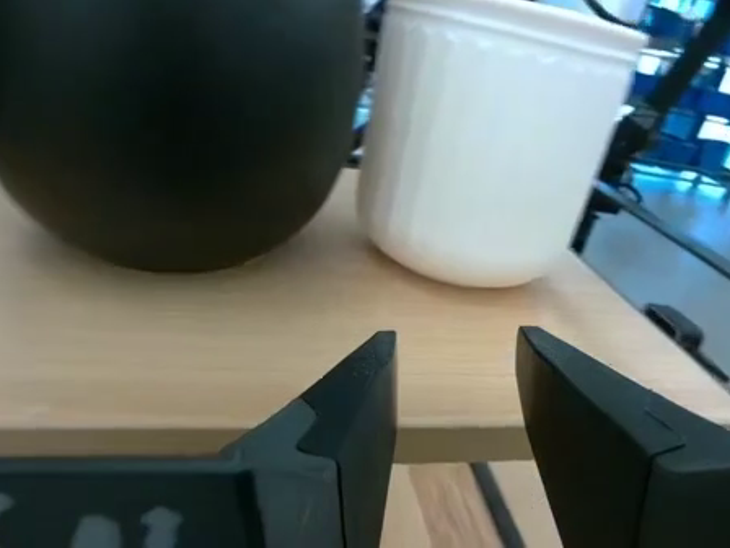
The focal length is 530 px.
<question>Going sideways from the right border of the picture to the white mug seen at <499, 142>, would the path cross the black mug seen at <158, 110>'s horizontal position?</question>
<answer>No.</answer>
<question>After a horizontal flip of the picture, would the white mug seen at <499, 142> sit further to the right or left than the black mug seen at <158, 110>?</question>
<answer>Left.</answer>
